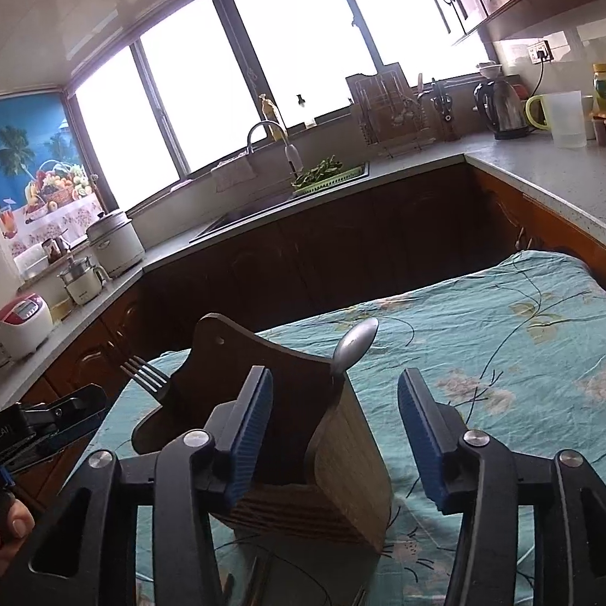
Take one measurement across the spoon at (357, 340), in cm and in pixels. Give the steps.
Physical size ≈ 3.4 cm
Endpoints: (330, 371), (377, 319)
Size in the image = √((377 - 330)² + (371 - 319)²) = 70 px
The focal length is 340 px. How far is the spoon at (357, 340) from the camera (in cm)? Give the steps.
Distance from the camera = focal length × physical size / size in the image = 340 × 3.4 / 70 = 16.5 cm
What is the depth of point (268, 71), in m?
1.46
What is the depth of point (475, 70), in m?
1.35
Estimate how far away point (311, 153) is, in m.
1.52
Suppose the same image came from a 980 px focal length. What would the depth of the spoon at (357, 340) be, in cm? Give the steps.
Distance from the camera = focal length × physical size / size in the image = 980 × 3.4 / 70 = 47.6 cm
